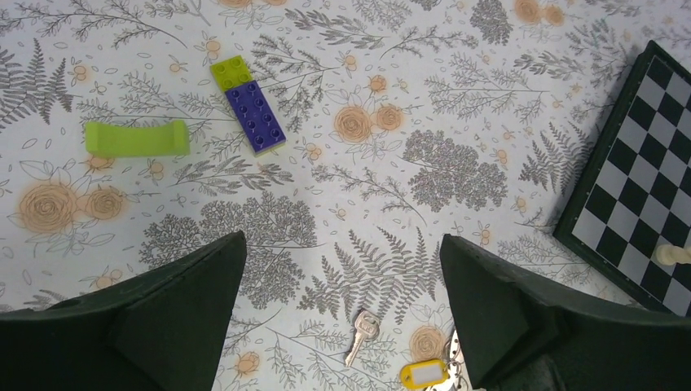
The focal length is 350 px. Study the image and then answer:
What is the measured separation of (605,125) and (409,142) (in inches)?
10.21

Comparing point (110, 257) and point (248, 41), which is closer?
point (110, 257)

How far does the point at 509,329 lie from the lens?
0.087 meters

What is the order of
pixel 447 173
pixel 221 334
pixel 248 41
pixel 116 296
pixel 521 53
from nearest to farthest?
pixel 116 296
pixel 221 334
pixel 248 41
pixel 447 173
pixel 521 53

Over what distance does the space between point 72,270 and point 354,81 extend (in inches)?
12.23

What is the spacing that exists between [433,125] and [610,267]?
0.850 feet

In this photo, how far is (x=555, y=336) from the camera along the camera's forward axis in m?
0.068

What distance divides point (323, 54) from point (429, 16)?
142 mm

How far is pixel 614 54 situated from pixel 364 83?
0.364m

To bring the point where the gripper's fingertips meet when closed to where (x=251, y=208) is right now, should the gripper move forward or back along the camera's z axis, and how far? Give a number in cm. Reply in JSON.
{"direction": "forward", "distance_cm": 18.0}

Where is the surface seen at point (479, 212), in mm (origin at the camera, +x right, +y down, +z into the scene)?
(146, 14, 387)

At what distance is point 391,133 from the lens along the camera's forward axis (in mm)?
374

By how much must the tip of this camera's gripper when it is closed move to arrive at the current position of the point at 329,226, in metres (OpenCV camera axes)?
(-0.015, 0.007, 0.196)

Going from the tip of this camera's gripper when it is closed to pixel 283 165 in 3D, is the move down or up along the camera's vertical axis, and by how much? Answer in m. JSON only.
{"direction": "up", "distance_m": 0.051}

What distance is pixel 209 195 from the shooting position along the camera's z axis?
0.322 metres

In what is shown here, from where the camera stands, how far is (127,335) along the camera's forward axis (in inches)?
2.77

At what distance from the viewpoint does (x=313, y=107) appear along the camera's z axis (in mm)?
358

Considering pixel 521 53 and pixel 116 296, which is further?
pixel 521 53

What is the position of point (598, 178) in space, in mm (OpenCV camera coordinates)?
(295, -24, 407)

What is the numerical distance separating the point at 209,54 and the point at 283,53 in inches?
2.84

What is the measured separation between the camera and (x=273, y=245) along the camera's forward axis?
0.330 metres

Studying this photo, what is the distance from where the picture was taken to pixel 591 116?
0.445m

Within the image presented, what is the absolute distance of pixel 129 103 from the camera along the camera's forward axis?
0.317 m

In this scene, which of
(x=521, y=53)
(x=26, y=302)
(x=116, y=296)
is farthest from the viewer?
(x=521, y=53)

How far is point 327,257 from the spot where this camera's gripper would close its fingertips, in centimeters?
19.5

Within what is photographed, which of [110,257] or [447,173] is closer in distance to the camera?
[110,257]

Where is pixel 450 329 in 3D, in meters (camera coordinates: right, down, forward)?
(0.106, 0.134, 0.360)
